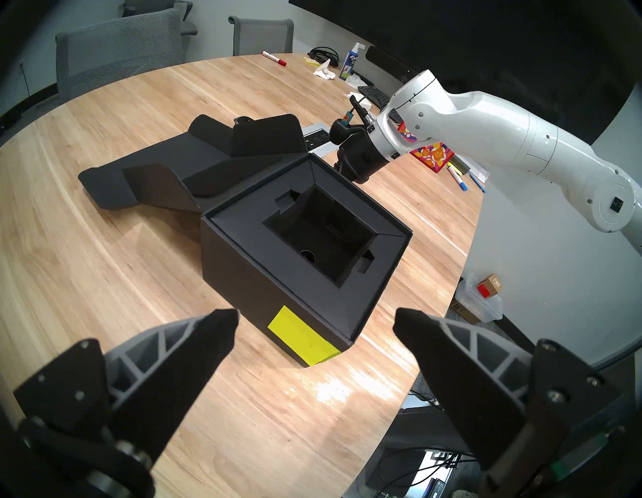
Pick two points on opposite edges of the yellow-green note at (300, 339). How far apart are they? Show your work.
Physical size: about 8.1 cm
Endpoints: (274, 317), (326, 360)
Size in pixels = sqrt((326 - 274)^2 + (360 - 317)^2) = 67 px
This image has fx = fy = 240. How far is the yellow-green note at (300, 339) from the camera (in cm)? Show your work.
Distance from the camera = focal length * physical size / size in pixels = 240 * 8.1 / 67 = 29.0 cm
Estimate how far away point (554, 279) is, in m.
1.288
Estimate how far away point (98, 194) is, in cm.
35.8
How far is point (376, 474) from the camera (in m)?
0.788
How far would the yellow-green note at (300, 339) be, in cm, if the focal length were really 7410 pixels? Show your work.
Distance from the camera = focal length * physical size / size in pixels = 7410 * 8.1 / 67 = 895.8 cm
